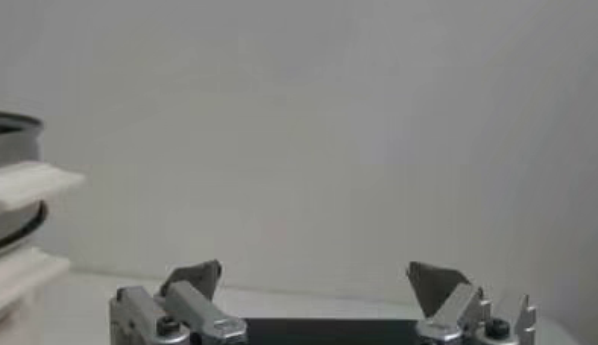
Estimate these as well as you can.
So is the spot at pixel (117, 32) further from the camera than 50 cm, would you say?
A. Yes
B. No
A.
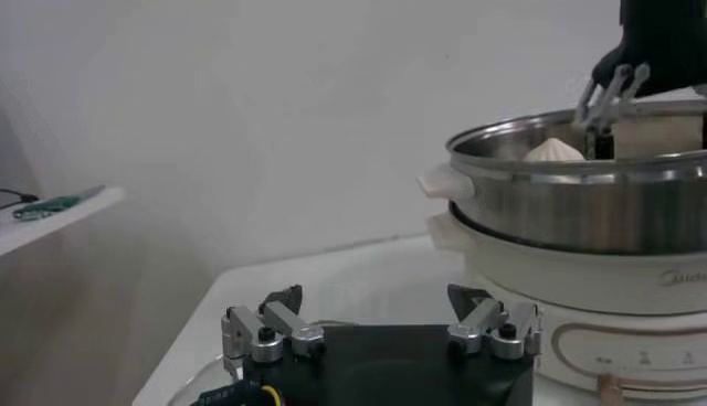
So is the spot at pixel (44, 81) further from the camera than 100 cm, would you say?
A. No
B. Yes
A.
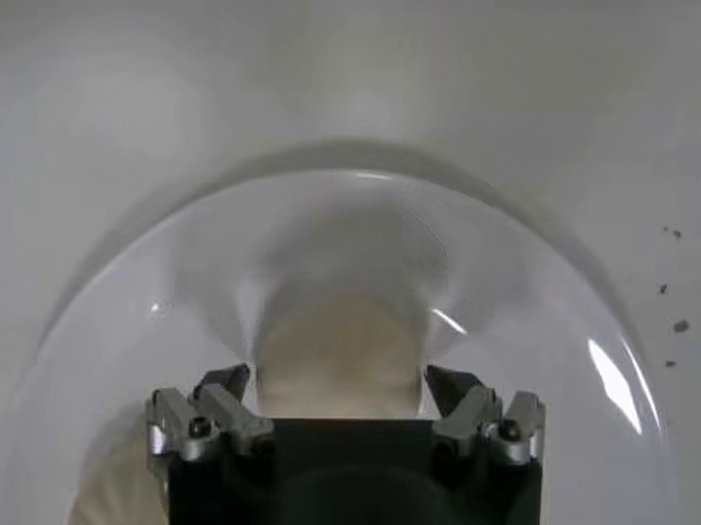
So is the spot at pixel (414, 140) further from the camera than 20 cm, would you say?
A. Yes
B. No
A.
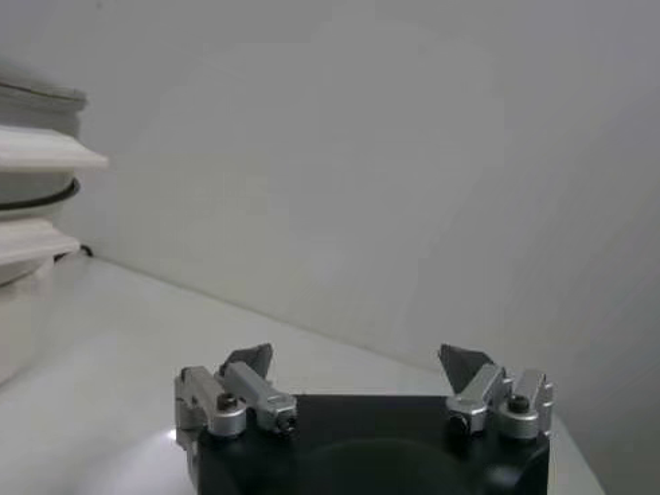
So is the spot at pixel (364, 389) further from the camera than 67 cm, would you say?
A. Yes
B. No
B.
